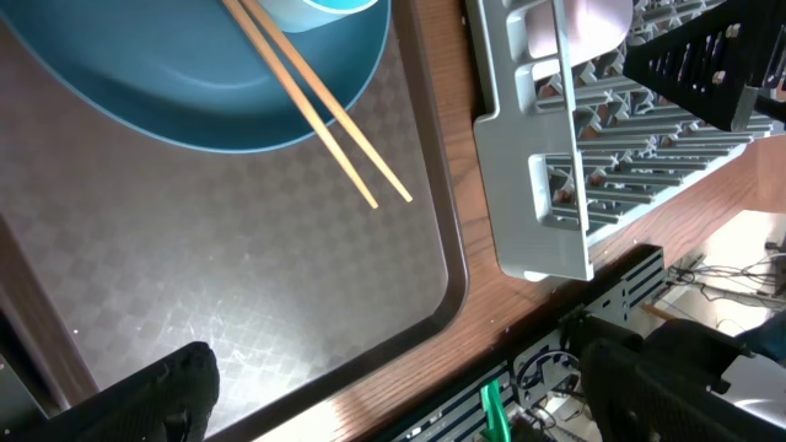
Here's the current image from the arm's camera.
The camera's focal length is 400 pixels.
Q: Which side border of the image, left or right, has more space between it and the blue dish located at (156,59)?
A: Right
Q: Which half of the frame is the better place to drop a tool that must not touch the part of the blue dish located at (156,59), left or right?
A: Right
